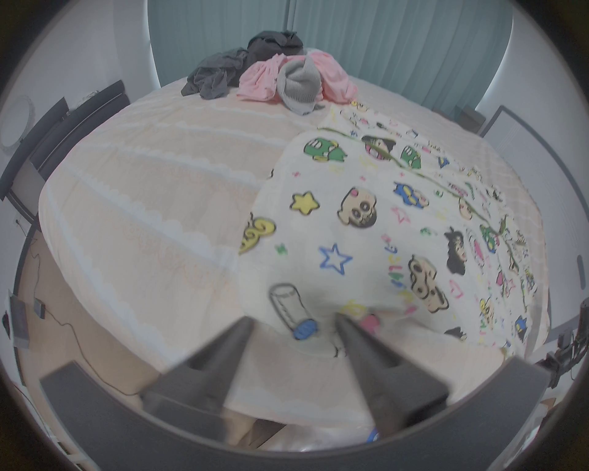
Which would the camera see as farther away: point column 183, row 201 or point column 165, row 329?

point column 183, row 201

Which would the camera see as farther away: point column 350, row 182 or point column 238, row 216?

point column 350, row 182

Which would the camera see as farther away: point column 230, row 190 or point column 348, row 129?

point column 348, row 129

